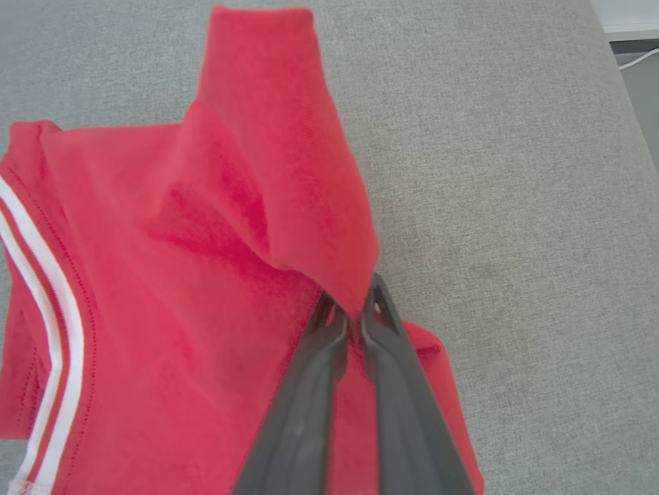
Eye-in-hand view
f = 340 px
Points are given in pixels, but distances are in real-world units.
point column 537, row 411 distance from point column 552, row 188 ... 4.9 in
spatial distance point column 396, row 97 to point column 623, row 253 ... 6.4 in
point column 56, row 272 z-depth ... 6.4 in
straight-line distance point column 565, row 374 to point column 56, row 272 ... 10.1 in
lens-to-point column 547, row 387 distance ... 6.5 in
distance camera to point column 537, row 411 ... 6.4 in
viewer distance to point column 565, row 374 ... 6.5 in
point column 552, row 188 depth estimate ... 7.3 in
